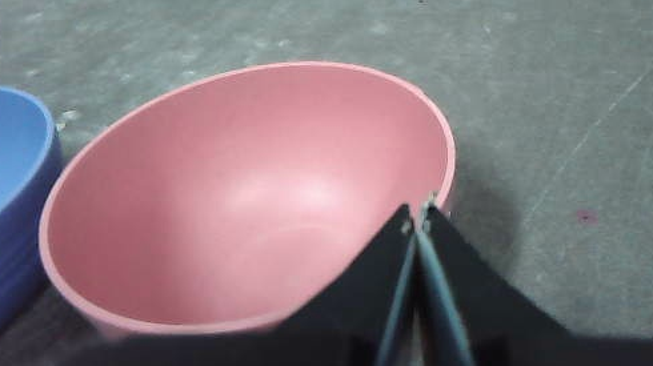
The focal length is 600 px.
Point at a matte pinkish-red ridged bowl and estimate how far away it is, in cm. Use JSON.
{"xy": [240, 192], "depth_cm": 29.2}
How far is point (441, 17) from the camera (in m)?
0.48
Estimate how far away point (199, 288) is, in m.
0.26
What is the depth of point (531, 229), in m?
0.29
